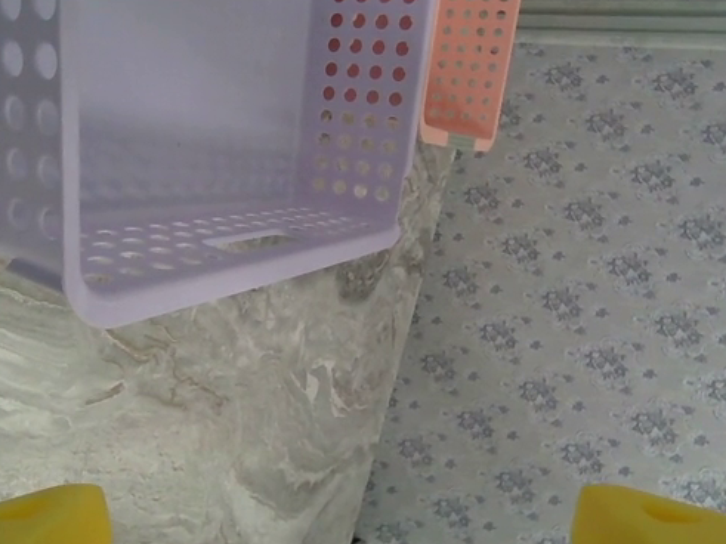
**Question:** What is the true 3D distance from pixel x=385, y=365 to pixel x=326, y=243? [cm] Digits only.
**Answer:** 39.2

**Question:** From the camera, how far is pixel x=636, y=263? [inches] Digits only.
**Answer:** 28.0

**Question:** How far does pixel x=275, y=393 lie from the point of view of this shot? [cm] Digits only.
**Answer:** 44.6

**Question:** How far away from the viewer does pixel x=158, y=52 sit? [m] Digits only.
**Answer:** 0.270

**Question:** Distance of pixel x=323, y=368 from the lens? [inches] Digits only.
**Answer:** 20.3

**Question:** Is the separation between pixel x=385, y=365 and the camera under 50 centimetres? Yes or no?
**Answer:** no

